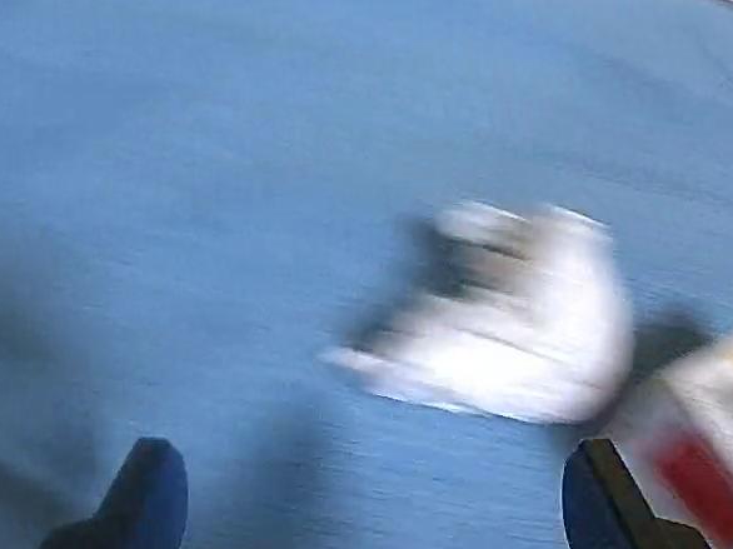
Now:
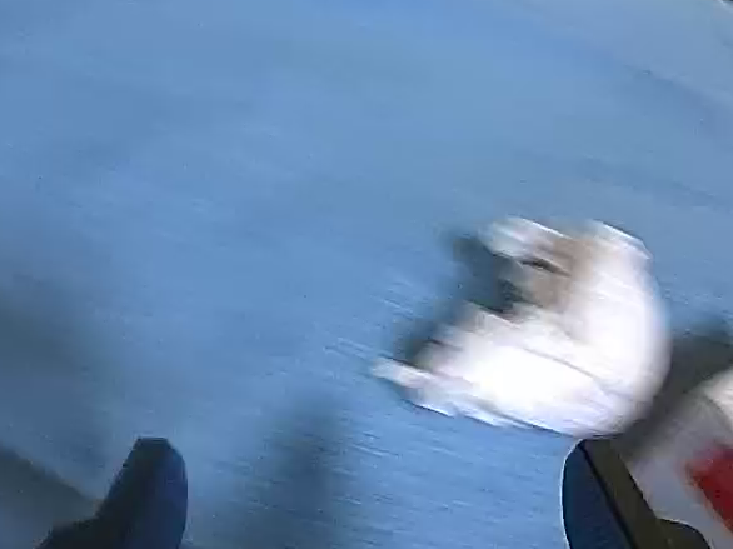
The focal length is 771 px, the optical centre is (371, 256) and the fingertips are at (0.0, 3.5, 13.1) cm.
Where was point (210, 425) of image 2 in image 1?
[164, 415]
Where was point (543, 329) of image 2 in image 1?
[498, 314]
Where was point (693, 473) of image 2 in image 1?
[657, 461]
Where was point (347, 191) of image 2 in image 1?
[300, 177]
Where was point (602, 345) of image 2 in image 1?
[560, 330]
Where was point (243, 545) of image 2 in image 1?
[203, 538]
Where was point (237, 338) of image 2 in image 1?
[190, 326]
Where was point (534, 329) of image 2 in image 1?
[489, 314]
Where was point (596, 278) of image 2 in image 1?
[554, 261]
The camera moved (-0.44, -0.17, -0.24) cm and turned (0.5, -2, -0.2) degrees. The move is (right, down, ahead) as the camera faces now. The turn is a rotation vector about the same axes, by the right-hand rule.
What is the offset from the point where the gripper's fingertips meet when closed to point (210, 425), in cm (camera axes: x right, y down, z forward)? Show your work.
Same point in image 1: (164, 415)
Lens distortion: too large to triangulate
Estimated depth ~ 18.2 cm
Right of the camera = (x - centre x) * depth / focal length = (210 - 371) * 18.2 / 771 = -3.8 cm
Down from the camera = (y - centre y) * depth / focal length = (425 - 256) * 18.2 / 771 = 4.0 cm
From the fingertips = (right, down, depth) - fingertips = (-3.8, 4.0, 18.2) - (0.0, 3.5, 13.1) = (-3.8, 0.5, 5.1) cm
Between the fingers? no
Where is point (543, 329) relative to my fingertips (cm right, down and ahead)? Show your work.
Same point in image 1: (498, 314)
Lens distortion: too large to triangulate
Estimated depth ~ 17.2 cm
Right of the camera = (x - centre x) * depth / focal length = (543 - 371) * 17.2 / 771 = 3.8 cm
Down from the camera = (y - centre y) * depth / focal length = (329 - 256) * 17.2 / 771 = 1.6 cm
From the fingertips = (right, down, depth) - fingertips = (3.8, 1.6, 17.2) - (0.0, 3.5, 13.1) = (3.8, -1.9, 4.1) cm
Between the fingers? no
